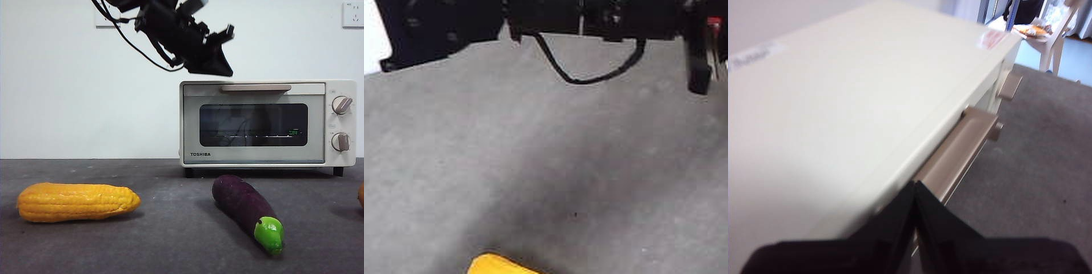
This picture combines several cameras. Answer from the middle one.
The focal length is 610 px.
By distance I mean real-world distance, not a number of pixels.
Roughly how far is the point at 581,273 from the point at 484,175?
0.195 m

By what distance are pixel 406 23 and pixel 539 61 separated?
477 millimetres

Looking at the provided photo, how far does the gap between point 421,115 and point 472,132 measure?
0.101 m

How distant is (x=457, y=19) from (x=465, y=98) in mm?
476

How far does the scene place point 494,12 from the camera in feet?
1.181

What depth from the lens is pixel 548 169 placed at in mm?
688

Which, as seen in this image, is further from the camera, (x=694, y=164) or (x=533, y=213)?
(x=533, y=213)

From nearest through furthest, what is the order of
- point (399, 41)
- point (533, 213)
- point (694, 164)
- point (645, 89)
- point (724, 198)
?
point (399, 41), point (724, 198), point (694, 164), point (533, 213), point (645, 89)

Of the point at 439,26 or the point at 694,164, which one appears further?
the point at 694,164

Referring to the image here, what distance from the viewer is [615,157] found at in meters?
0.659

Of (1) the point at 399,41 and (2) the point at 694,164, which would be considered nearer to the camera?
(1) the point at 399,41

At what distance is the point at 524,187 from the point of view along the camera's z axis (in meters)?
0.687

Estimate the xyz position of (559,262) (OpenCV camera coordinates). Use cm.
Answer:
(1.3, 12.5, 60.2)

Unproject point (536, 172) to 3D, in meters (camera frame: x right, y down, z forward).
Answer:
(-0.011, 0.040, 0.693)

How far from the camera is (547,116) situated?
0.743m

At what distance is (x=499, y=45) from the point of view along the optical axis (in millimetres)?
872

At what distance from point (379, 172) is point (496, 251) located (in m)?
0.238

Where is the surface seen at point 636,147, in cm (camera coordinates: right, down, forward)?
(9.7, 1.2, 65.6)

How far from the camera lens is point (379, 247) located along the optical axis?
2.353ft

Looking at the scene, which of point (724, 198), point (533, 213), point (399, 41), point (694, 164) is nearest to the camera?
point (399, 41)

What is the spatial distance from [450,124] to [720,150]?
0.358m

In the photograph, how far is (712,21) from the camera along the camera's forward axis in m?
0.371

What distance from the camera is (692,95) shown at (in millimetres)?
672
